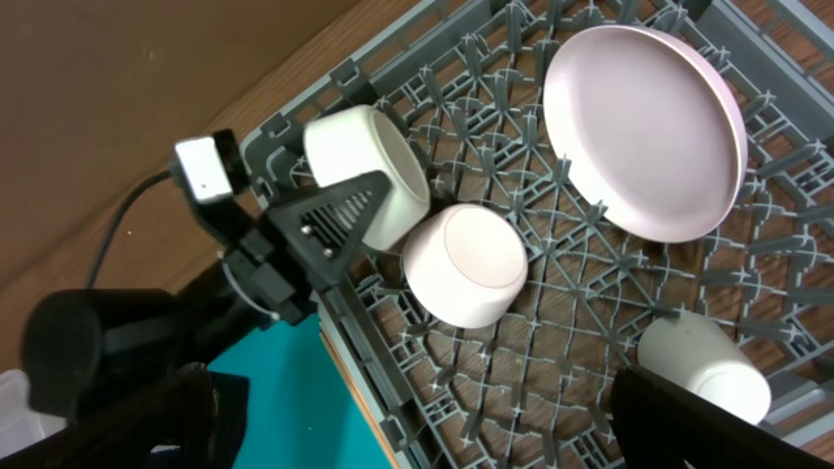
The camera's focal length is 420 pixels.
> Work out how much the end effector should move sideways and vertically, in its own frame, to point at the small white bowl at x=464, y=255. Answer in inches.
Right 1.7 inches, down 4.0 inches
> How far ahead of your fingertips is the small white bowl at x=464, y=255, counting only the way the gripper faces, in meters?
0.257 meters
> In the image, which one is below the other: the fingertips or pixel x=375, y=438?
Pixel x=375, y=438
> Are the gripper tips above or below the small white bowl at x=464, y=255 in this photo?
Below
